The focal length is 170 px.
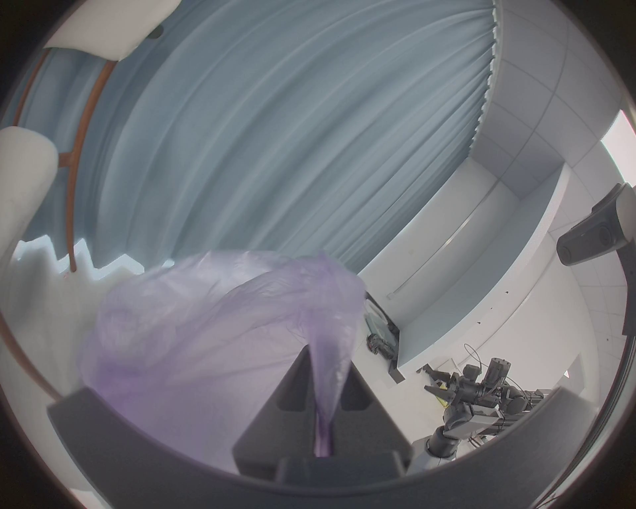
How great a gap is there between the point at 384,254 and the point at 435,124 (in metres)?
1.742

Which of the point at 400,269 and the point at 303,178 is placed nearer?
the point at 303,178

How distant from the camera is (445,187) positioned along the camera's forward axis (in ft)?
6.569

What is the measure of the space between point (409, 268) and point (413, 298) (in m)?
0.414

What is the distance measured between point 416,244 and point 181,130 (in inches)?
99.40

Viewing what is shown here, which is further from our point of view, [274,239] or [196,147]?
[274,239]

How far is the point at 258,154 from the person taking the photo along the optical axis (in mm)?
466

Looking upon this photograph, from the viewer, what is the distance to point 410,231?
7.223 feet

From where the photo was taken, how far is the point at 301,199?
80.5 cm

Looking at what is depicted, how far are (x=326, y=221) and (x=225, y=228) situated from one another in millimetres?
582

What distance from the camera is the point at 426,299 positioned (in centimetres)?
201.4

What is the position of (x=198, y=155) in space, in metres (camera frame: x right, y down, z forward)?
(-0.301, -0.250, 0.341)

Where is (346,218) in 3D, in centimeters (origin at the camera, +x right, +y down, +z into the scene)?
(19.3, -24.5, 113.0)

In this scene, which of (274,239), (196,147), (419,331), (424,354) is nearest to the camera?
(196,147)

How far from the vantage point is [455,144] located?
1277 millimetres

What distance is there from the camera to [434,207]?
2069 millimetres

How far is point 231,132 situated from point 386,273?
235.0 cm

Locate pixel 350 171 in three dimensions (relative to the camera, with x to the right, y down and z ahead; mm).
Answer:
(158, -407, 782)

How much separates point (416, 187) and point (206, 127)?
1.719m

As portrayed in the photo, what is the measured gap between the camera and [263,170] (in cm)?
50.9

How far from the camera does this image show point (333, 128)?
0.573m

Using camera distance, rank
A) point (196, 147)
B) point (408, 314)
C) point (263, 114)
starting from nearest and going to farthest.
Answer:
point (196, 147), point (263, 114), point (408, 314)

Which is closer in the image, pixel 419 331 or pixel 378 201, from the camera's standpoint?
pixel 378 201
